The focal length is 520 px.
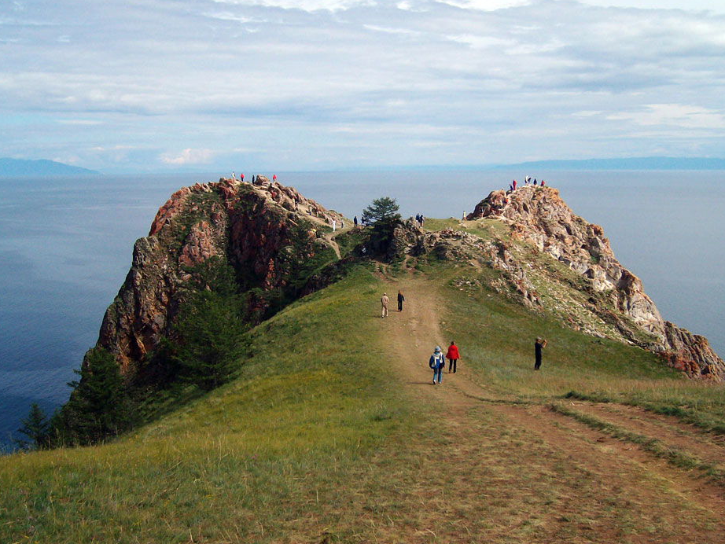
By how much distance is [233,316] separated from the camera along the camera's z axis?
35431 mm

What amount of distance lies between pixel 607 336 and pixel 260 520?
31.9m

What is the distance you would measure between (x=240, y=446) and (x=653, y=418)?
464 inches

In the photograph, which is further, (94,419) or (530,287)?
(530,287)

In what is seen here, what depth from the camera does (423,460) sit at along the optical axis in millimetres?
13256

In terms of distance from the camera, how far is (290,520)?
10346 millimetres

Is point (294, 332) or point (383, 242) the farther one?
point (383, 242)

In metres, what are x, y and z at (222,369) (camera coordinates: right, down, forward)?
(-8.08, 5.65, 30.83)

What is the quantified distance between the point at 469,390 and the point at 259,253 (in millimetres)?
47036

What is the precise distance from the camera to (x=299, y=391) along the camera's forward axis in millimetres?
23633

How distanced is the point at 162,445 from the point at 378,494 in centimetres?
746

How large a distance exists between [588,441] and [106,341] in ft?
186

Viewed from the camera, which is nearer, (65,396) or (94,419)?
(94,419)

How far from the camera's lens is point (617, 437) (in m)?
13.5

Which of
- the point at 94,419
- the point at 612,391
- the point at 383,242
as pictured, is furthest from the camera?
the point at 383,242

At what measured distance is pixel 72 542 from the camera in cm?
906

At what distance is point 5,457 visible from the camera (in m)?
13.4

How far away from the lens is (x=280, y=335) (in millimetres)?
34301

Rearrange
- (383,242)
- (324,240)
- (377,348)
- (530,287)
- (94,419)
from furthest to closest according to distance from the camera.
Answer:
1. (324,240)
2. (383,242)
3. (530,287)
4. (94,419)
5. (377,348)

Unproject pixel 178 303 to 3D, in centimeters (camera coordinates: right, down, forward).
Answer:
(-2018, 351, 5857)

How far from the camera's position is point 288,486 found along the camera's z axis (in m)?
11.9

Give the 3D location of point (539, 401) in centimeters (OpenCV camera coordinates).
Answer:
(635, 463, 1846)

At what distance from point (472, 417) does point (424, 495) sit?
6215 mm
